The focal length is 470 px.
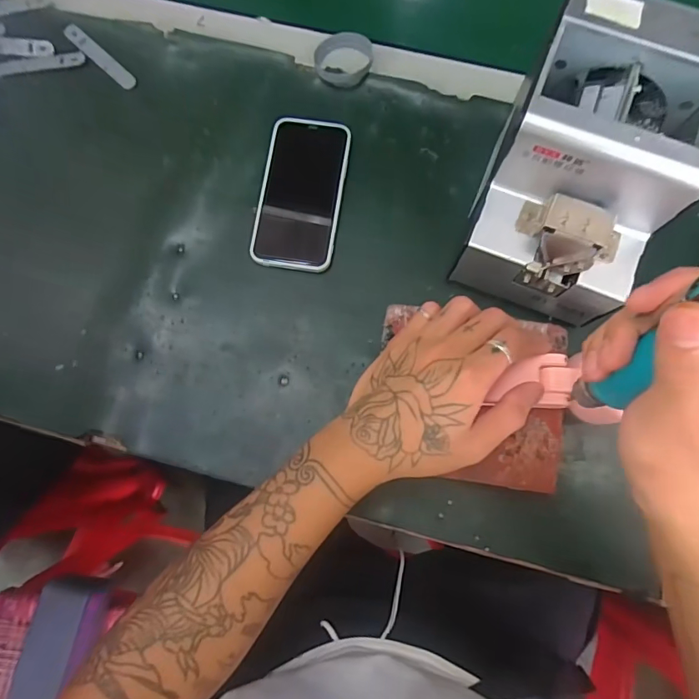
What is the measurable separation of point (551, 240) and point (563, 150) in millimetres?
59

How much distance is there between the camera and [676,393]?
8.01 inches

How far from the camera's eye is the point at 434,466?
1.030 ft

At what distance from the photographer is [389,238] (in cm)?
43.7

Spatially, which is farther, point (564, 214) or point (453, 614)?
point (453, 614)

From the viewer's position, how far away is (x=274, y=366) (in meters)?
0.412

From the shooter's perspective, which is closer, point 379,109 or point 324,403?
point 324,403

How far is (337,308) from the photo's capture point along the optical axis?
0.422 m

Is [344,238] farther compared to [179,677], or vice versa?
[344,238]

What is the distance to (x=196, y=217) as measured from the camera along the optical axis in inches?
17.17

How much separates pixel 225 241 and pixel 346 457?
0.233 m

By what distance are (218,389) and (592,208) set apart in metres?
0.319

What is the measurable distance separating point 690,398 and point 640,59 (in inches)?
9.69

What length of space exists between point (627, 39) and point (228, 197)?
327 millimetres

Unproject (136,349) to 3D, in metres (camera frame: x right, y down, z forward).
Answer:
(-0.190, 0.000, 0.417)

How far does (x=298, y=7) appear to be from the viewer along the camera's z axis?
1.174 meters

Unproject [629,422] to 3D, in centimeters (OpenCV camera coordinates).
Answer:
(14.4, 3.8, 24.0)

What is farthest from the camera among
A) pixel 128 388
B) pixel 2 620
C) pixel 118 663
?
pixel 2 620

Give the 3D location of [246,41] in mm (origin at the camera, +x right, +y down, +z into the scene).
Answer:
(-103, -308, 467)

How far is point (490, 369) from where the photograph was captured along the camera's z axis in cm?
30.6

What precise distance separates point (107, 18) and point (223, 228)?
0.845 ft

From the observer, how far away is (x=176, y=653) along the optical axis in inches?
11.60

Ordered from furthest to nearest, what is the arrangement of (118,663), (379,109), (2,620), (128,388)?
(2,620)
(379,109)
(128,388)
(118,663)
